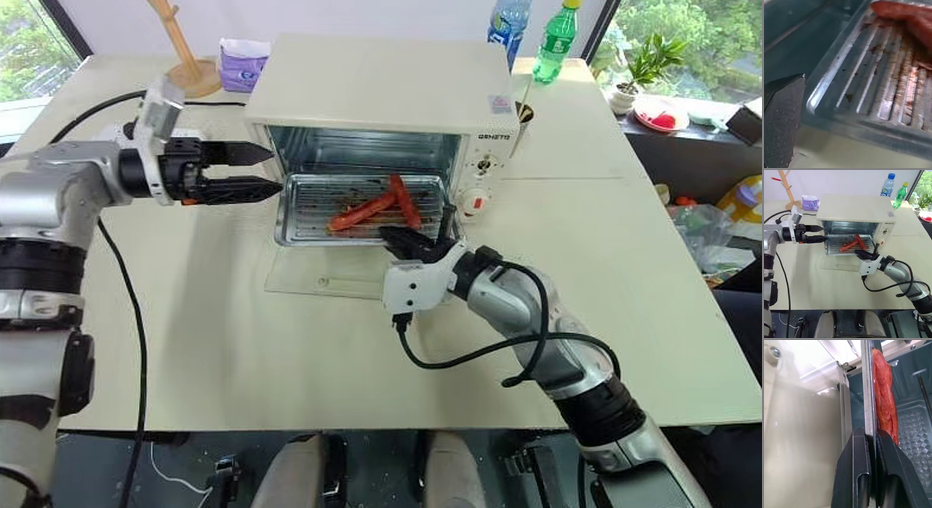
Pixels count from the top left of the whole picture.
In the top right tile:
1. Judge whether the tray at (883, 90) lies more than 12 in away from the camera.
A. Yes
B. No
B
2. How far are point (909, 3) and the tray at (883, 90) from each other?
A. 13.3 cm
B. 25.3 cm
A
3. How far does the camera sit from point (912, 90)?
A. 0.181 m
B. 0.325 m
A
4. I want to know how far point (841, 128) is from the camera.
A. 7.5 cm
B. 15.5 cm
B
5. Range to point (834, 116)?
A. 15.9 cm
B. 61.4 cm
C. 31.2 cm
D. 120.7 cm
A
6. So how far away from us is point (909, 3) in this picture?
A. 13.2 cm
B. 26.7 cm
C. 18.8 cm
B
